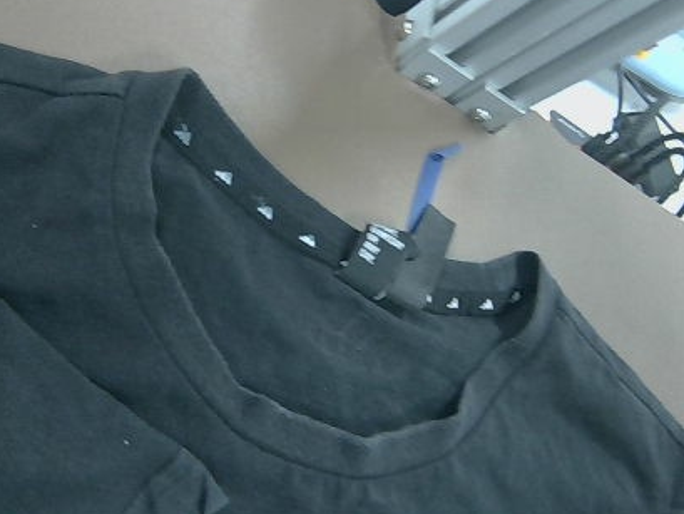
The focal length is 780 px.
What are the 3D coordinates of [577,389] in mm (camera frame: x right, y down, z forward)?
(107, 60, 360)

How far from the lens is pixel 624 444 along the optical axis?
1.226ft

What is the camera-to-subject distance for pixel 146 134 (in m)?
0.26

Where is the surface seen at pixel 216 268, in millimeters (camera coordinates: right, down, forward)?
(-44, 4, 275)

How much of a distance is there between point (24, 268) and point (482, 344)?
0.631ft

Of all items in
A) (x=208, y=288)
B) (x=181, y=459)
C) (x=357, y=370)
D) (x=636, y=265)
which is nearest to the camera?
(x=181, y=459)

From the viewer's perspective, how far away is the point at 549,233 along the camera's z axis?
0.39m

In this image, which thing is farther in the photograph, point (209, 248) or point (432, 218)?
point (432, 218)

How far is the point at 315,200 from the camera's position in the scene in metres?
0.31

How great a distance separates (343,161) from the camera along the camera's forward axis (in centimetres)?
32.5

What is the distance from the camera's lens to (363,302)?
308 millimetres

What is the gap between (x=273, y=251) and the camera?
290 mm

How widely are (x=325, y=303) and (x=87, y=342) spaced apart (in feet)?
0.30

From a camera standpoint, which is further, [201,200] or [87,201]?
[201,200]

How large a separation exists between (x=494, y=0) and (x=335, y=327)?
0.465ft

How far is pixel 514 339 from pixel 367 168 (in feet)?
0.32

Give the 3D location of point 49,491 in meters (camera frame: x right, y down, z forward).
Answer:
(-0.084, 0.067, 0.224)

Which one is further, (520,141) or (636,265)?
(636,265)

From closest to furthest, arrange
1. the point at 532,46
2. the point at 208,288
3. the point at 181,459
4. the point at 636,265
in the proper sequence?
the point at 181,459, the point at 208,288, the point at 532,46, the point at 636,265

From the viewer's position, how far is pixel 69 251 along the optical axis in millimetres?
243

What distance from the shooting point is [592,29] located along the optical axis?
0.31 m

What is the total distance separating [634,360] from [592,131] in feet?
0.81

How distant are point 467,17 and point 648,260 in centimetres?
19.5
